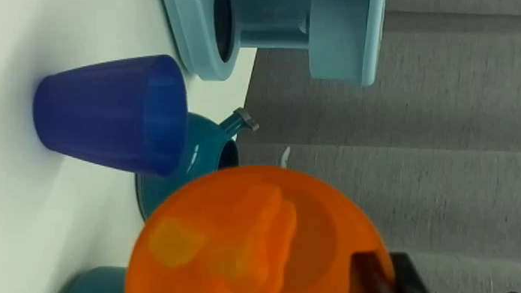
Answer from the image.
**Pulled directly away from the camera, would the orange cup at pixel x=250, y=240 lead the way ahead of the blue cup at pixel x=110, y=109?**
no

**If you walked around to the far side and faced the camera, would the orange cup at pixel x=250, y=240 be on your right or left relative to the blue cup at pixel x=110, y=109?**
left

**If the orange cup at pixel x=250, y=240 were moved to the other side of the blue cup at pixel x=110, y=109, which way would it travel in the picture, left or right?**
left

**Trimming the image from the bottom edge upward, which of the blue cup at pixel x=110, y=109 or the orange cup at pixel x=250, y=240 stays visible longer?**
the blue cup

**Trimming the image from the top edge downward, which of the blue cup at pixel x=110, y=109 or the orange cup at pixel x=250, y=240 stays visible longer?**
the orange cup

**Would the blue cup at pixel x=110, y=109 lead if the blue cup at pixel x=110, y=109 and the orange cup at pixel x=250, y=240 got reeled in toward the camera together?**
no

